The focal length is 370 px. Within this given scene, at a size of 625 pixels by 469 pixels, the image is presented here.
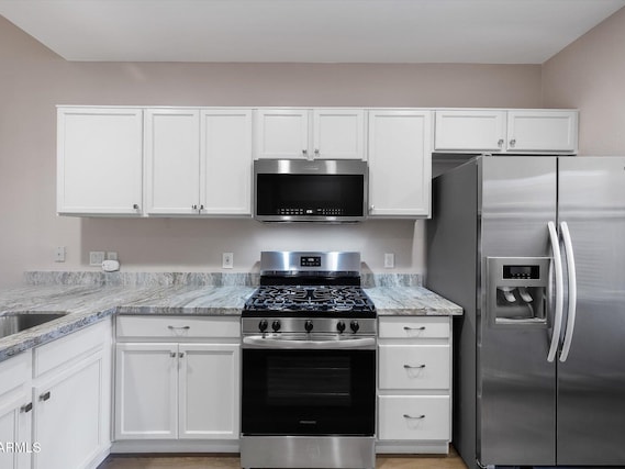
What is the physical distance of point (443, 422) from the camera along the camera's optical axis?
2.16 metres

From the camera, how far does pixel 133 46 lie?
104 inches

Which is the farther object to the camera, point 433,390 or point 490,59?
point 490,59

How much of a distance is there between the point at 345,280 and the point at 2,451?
2039 millimetres

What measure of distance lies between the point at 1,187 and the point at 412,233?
3.19m

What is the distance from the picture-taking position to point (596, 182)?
6.28 ft

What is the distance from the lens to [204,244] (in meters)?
2.92

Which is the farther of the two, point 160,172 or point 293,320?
point 160,172

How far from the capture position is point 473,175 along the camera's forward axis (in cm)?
202

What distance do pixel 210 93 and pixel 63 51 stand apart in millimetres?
1062

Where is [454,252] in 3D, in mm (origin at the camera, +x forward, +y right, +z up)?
(2299, 876, -109)

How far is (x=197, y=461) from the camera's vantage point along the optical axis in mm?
2175

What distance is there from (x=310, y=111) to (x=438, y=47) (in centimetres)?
104

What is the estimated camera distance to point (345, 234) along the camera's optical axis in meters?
2.91

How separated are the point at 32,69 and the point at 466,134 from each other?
10.7ft

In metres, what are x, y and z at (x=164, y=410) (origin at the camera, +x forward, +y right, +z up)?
(2.13, -0.85, -1.01)

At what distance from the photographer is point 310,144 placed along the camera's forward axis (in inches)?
100

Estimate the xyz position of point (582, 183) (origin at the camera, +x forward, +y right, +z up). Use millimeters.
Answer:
(1914, 1391, 260)

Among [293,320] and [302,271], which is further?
[302,271]

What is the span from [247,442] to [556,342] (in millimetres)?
1703

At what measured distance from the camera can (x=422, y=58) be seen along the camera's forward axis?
2821 mm
